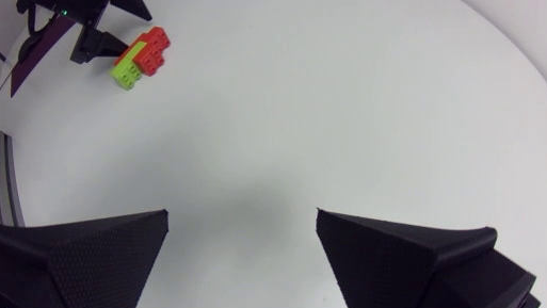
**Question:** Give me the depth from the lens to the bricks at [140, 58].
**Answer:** About 25.3 centimetres.

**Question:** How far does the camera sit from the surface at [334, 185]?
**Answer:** Roughly 20.6 centimetres from the viewpoint.

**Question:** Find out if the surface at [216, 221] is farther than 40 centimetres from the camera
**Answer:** no

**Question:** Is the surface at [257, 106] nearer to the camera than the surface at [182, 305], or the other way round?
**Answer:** The surface at [182, 305] is nearer.

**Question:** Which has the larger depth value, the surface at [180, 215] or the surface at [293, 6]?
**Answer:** That would be the surface at [293, 6].

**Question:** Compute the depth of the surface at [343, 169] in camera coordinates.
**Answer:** The depth is 21.0 centimetres.

